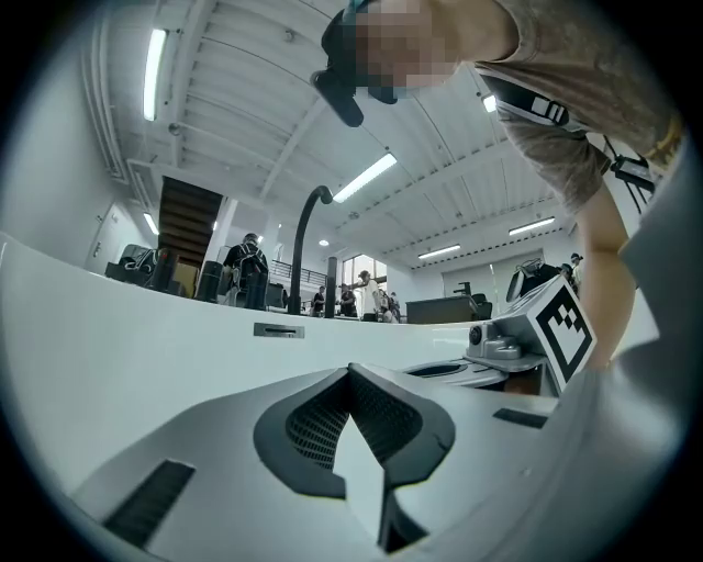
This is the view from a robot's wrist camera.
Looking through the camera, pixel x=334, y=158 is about 2.12 metres away.
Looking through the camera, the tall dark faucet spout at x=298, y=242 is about 0.43 metres away.
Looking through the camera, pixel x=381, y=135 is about 1.73 metres away.
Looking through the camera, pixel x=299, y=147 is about 1.92 metres away.
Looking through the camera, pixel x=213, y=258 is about 2.41 metres away.
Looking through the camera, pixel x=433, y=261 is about 5.40 metres away.
